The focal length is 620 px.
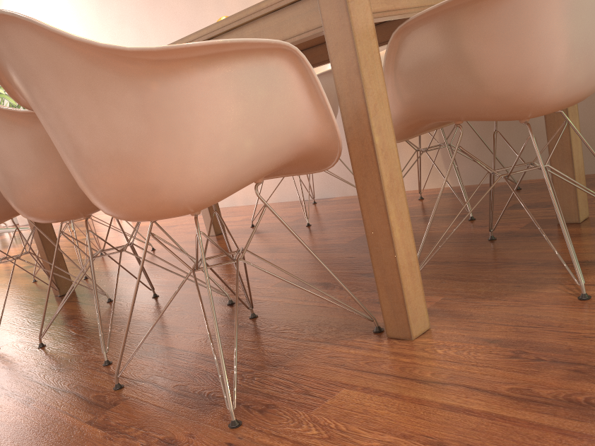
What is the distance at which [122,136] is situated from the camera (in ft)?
3.89

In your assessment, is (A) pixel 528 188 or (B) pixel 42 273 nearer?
(A) pixel 528 188

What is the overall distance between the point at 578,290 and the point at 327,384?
2.19ft

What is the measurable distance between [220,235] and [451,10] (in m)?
2.25

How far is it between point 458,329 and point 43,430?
100 centimetres

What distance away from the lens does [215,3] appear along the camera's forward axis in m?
4.12

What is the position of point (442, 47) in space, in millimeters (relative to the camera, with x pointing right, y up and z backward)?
(332, 402, -1503)

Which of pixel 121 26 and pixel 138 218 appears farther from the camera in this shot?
pixel 121 26

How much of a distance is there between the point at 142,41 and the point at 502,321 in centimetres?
404

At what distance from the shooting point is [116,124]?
1179mm

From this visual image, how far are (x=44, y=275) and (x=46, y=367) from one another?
185 centimetres

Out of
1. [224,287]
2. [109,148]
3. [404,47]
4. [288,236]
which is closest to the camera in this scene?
[109,148]

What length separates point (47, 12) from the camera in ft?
23.2

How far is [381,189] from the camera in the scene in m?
1.38

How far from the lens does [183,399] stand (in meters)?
1.40

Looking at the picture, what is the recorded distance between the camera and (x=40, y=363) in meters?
1.92

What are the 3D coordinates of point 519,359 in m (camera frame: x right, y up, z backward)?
(0.44, -0.27, -1.23)

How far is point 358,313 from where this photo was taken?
152 cm

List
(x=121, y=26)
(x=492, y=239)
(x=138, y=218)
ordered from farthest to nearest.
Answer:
1. (x=121, y=26)
2. (x=492, y=239)
3. (x=138, y=218)

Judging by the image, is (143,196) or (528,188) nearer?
(143,196)

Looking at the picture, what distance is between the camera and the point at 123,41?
495 centimetres

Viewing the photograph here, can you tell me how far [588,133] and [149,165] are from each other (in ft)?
7.15

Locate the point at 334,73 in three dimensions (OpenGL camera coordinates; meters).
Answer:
(0.08, 0.32, -1.38)
